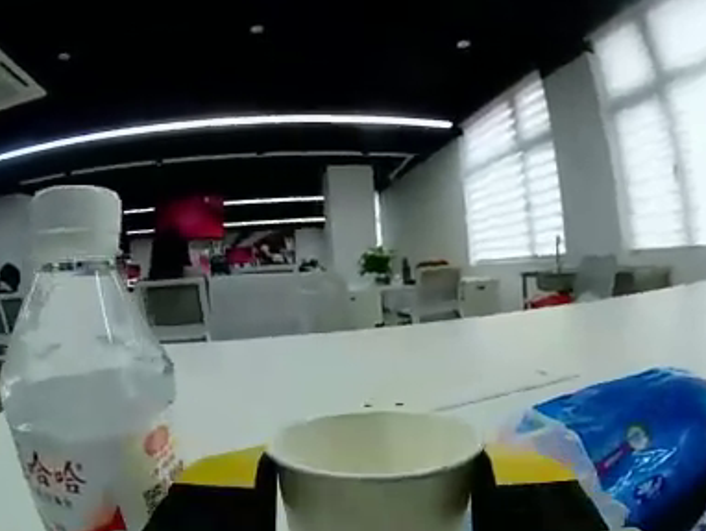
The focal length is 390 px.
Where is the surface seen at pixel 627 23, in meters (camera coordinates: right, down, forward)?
(1.960, -1.806, 1.914)

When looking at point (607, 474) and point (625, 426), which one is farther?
point (625, 426)

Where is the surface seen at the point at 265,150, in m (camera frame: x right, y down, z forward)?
(-1.157, -1.482, 4.855)

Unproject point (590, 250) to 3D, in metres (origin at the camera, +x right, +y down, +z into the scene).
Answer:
(1.817, -0.119, 2.606)

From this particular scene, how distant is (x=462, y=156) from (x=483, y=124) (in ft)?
1.871

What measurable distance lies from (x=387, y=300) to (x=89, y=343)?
9.944 feet

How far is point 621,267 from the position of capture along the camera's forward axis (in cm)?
202.8

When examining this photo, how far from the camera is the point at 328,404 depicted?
44.2 cm

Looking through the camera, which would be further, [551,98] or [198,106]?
[198,106]

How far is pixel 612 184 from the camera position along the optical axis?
233.3 centimetres

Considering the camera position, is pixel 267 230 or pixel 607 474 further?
pixel 267 230

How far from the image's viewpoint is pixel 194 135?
4.201 m

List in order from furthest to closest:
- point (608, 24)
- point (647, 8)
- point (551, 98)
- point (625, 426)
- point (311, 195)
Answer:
point (311, 195) > point (551, 98) > point (608, 24) > point (647, 8) > point (625, 426)

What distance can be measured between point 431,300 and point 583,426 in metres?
2.984

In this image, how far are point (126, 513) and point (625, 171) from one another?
118.91 inches

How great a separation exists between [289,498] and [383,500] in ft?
0.096

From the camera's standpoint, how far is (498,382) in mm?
457

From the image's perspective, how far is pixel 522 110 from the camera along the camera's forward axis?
10.962 ft

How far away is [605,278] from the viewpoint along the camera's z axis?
6.651 ft

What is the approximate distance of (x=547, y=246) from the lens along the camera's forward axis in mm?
3125

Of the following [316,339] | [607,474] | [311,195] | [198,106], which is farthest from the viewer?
[311,195]

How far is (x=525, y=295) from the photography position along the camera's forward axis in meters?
2.916

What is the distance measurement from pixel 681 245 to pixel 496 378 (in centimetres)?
228.7
